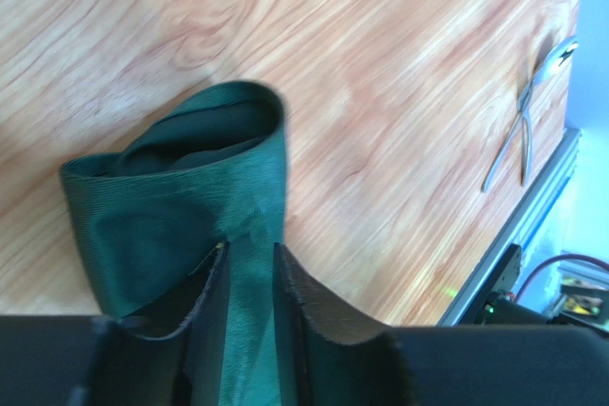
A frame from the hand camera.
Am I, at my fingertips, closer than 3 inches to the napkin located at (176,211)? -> Yes
